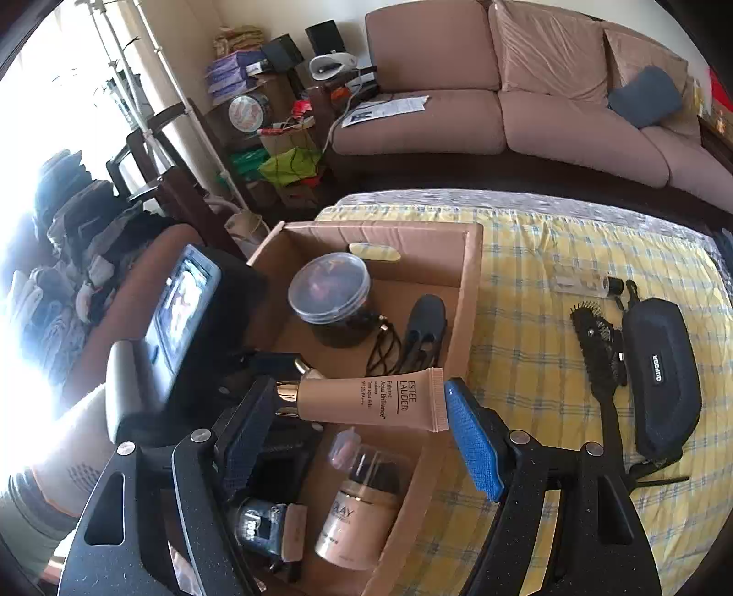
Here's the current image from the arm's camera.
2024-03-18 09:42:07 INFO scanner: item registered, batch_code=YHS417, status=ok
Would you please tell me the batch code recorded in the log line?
The batch code is YHS417.
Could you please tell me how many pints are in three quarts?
Six pints
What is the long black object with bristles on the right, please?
A hairbrush
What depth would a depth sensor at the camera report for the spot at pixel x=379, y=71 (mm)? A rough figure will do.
around 1039 millimeters
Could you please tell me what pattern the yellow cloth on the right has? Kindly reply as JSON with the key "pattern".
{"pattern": "plaid"}
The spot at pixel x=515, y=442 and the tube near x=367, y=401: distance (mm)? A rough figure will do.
around 64 millimeters
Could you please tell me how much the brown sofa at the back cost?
I'm afraid the photo can't show what the sofa cost.
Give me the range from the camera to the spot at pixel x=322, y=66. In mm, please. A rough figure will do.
around 833 millimeters
